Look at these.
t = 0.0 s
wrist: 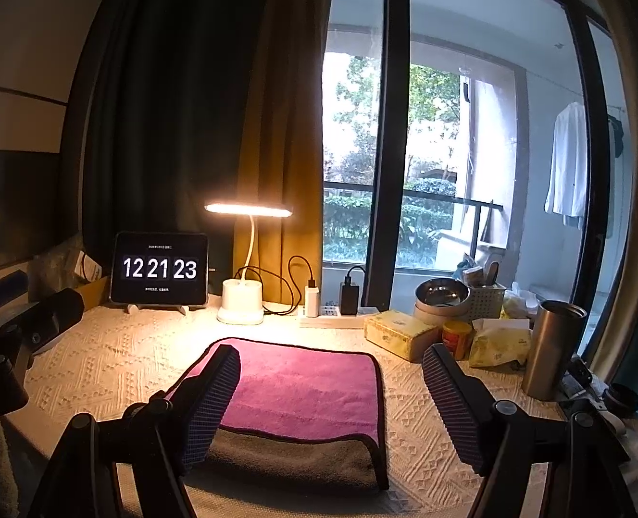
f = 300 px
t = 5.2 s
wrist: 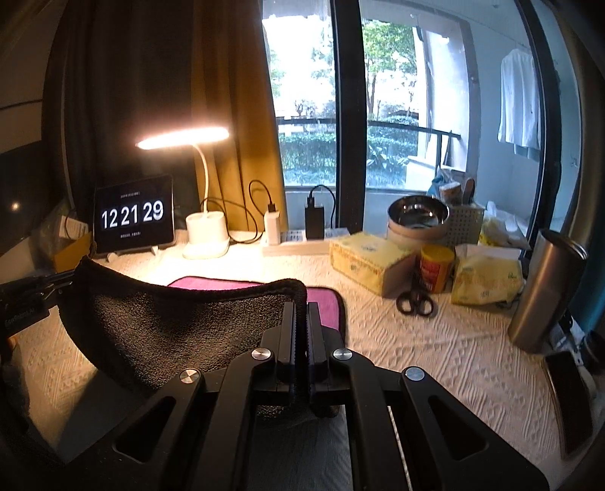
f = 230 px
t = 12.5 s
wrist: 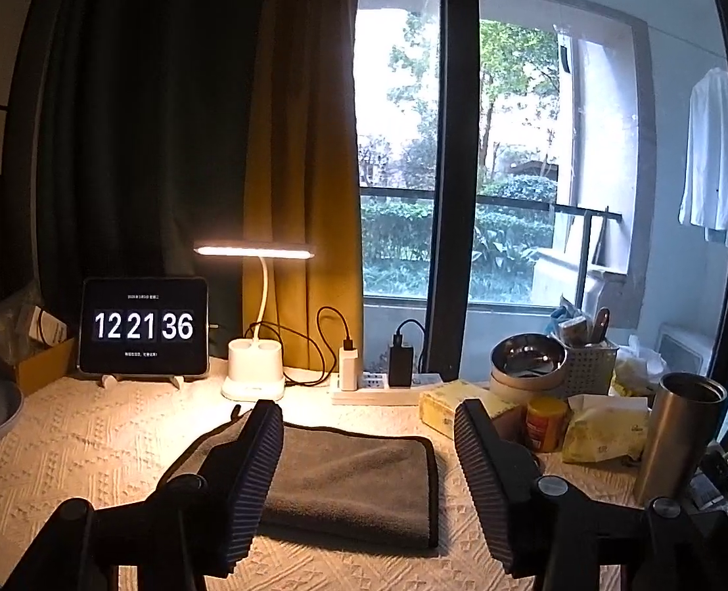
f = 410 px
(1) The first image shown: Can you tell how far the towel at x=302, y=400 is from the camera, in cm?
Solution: approximately 37.7 centimeters
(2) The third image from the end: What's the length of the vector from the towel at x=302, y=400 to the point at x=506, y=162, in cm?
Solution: approximately 247.0 centimeters
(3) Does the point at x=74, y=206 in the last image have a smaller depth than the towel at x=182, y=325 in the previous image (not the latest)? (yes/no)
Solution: no
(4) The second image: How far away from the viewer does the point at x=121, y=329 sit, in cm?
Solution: approximately 13.8 centimeters
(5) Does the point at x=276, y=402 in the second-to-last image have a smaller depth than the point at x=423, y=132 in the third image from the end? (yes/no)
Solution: yes
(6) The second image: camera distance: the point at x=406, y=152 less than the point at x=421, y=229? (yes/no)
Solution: no
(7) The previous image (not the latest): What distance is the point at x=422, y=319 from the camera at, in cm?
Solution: approximately 27.9 centimeters
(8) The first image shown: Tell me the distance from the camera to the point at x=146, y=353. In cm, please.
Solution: approximately 43.8 centimeters
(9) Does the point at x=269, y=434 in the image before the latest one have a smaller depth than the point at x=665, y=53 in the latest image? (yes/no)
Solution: yes
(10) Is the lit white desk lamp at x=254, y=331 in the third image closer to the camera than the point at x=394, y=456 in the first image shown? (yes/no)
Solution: no
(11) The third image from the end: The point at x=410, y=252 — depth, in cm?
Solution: approximately 249.6 centimeters
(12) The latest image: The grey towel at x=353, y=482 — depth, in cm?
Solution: approximately 42.5 centimeters
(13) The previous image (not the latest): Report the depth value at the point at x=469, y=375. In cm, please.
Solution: approximately 18.1 centimeters
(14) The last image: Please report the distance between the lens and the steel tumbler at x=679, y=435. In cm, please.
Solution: approximately 31.4 centimeters
